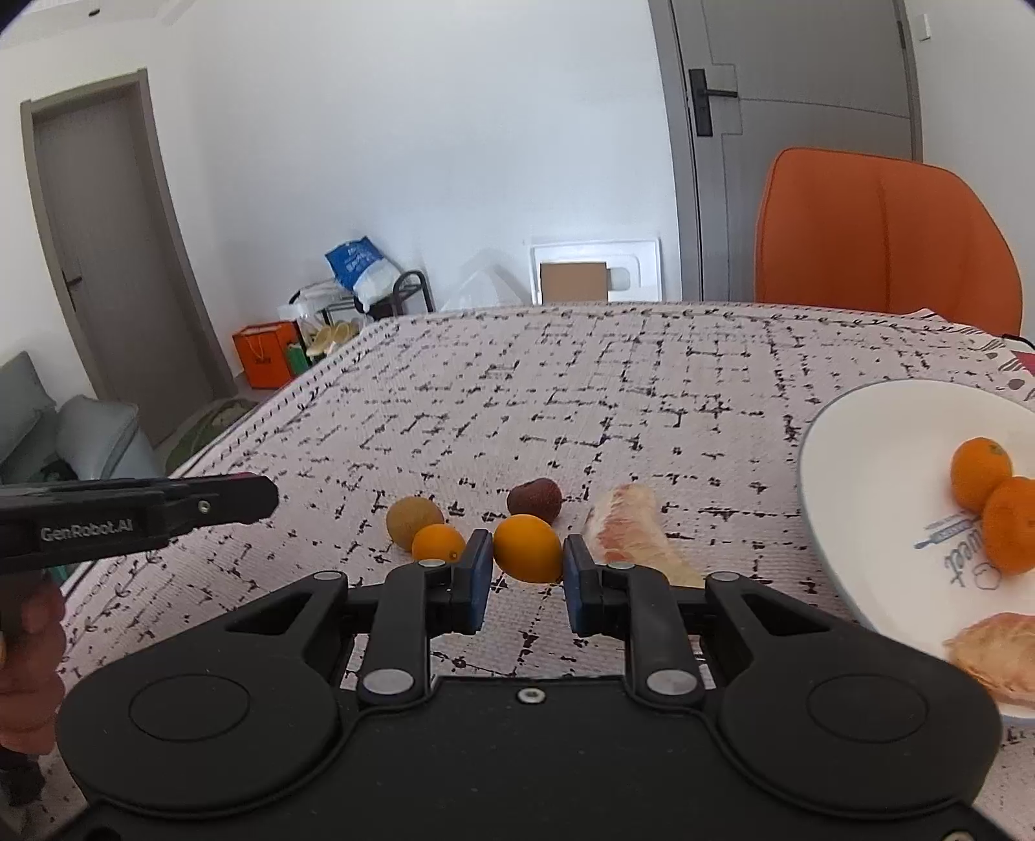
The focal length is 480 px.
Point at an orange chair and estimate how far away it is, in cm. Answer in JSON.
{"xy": [887, 233], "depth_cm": 53.8}
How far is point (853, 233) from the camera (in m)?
0.540
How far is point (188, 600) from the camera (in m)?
0.208
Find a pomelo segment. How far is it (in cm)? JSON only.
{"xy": [631, 531], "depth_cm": 19.5}
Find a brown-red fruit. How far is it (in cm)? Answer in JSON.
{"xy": [535, 499], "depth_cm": 22.2}
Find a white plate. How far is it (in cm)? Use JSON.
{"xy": [861, 427], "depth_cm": 20.2}
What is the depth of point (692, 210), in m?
1.416
